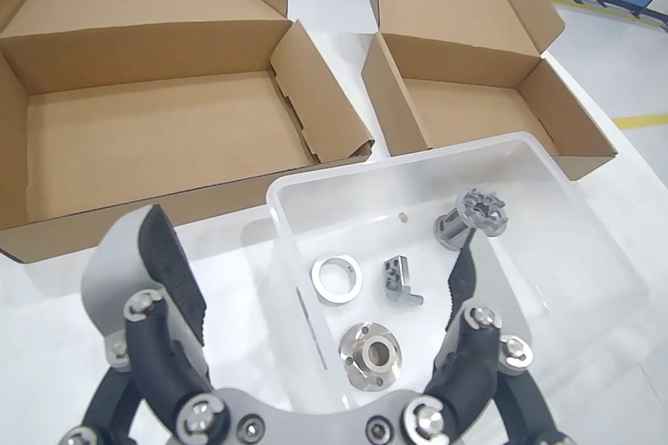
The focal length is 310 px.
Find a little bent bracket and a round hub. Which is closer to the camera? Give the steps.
Little bent bracket: at (400, 281), depth ≈ 29.0 cm
Round hub: at (370, 354), depth ≈ 26.3 cm
Compare the depths: 26.3 < 29.0
Closer: round hub
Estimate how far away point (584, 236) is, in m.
0.284
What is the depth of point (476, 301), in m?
0.087
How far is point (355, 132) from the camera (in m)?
0.310
